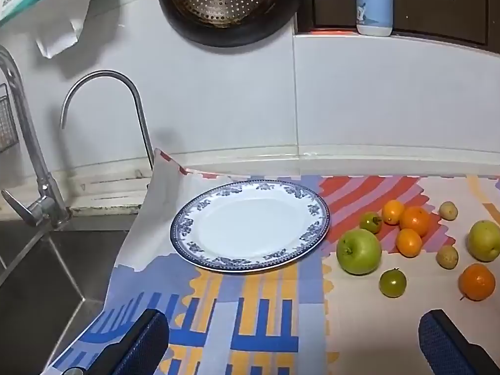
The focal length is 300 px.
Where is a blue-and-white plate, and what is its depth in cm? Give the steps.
Position in the image: (251, 225)
Edge pixels: (171, 228), (330, 223)
Size in pixels = sqrt((330 - 171)**2 + (228 - 223)**2) = 159 px
Physical size ~ 22.0 cm
Distance from the camera = focal length * physical size / size in pixels = 300 * 22.0 / 159 = 41.5 cm
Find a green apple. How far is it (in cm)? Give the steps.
Position in the image: (359, 252)
Edge pixels: (359, 228), (359, 274)
Size in pixels = 274 - 228 = 46 px
Physical size ~ 5.1 cm
Distance from the camera = focal length * physical size / size in pixels = 300 * 5.1 / 46 = 33.3 cm
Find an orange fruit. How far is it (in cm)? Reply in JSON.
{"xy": [476, 281], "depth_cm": 27.4}
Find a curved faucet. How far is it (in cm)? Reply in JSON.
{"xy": [49, 207], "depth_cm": 45.7}
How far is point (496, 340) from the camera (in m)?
0.239
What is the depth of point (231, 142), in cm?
50.9
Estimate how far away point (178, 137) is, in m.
0.504
